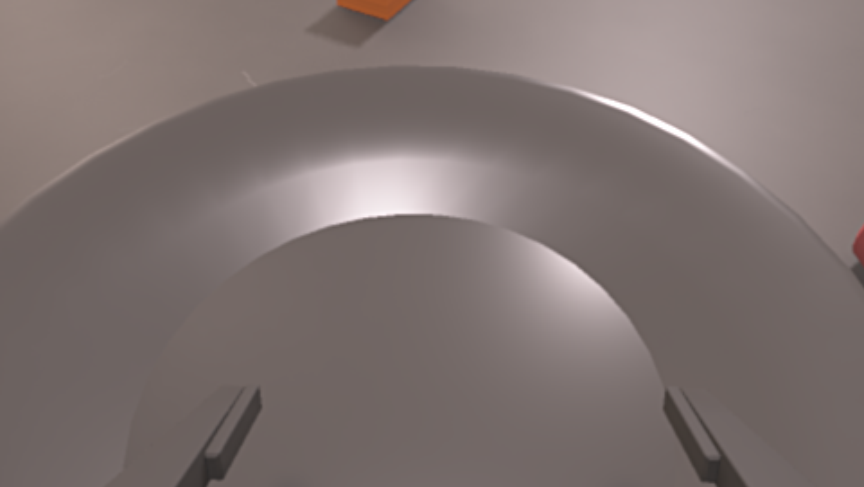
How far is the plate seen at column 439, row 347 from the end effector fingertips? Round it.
~0.03 m.
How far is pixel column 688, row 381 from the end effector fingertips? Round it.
~0.06 m.
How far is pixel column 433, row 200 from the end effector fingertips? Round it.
~0.07 m.
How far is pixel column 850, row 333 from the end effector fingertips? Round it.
~0.08 m.
